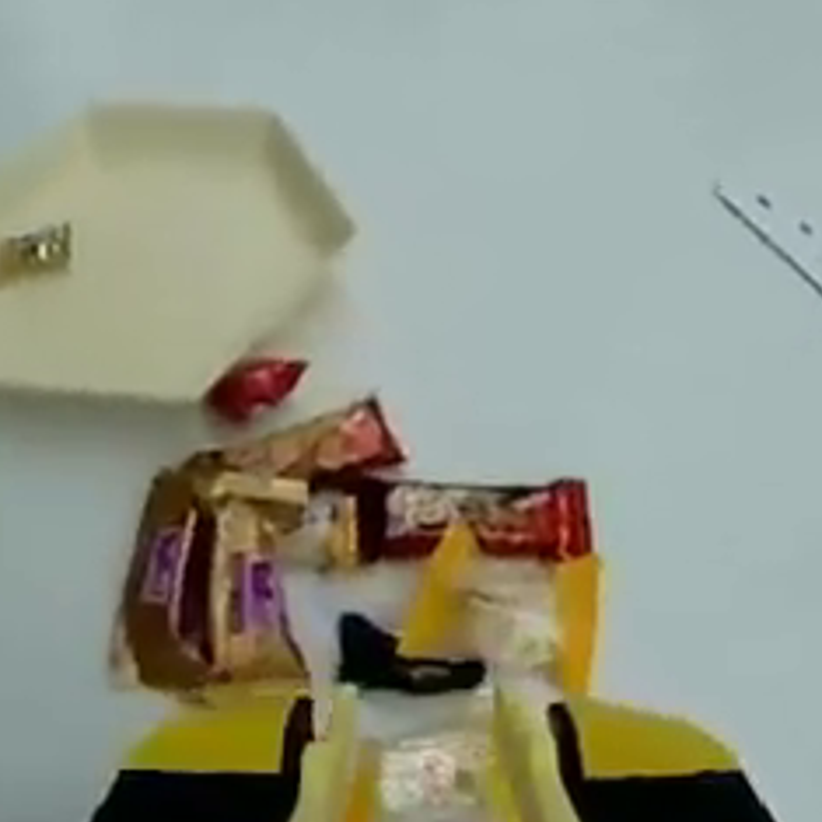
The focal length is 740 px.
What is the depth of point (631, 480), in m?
0.31
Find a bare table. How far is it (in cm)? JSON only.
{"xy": [732, 50], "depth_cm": 61.1}
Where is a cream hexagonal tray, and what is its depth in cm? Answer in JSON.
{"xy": [173, 229], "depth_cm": 36.2}
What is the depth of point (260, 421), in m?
0.30
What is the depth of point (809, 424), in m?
0.34
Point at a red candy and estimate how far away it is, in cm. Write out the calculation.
Pixel: (250, 383)
Edges: (213, 410), (298, 361)
Apparent span = √((298 - 213)² + (410 - 361)²) = 98 px
Physical span ≈ 4.1 cm
Distance = focal length × physical span / apparent span = 740 × 4.1 / 98 = 31.0 cm
